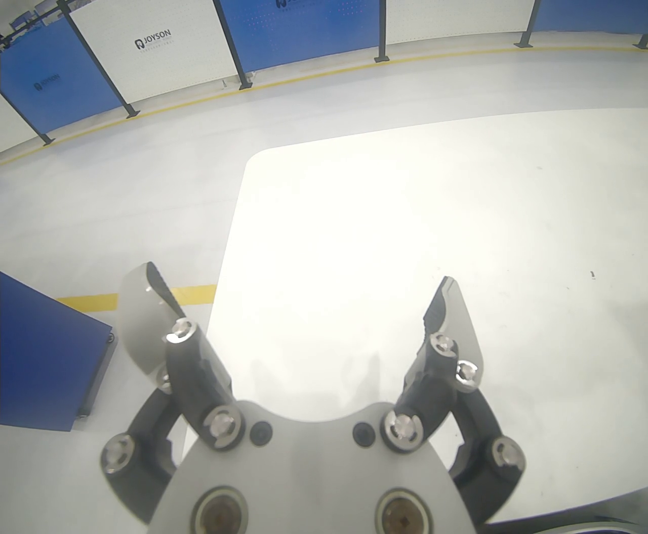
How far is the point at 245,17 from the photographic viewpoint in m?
2.109

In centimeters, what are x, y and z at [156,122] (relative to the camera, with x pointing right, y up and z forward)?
(-173.2, 158.6, 255.2)

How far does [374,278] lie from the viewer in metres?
0.317

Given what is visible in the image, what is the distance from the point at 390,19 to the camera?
2129 millimetres

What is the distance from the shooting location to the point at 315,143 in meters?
0.520

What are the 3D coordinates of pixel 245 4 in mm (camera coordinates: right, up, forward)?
(-630, 2374, 2019)

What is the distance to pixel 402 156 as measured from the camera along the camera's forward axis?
1.475 ft

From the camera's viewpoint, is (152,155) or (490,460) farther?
(152,155)

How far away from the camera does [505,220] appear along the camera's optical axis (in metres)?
0.333

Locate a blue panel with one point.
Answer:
[45, 354]

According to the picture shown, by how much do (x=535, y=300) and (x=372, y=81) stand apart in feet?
8.534

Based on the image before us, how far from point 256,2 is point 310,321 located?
302.9 cm

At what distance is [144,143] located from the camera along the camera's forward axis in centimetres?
231.6

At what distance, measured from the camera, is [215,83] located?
2683 millimetres

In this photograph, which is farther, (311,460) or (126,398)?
(126,398)

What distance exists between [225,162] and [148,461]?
208.1 centimetres

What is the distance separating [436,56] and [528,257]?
3018 mm

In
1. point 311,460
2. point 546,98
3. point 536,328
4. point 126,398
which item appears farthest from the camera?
point 546,98
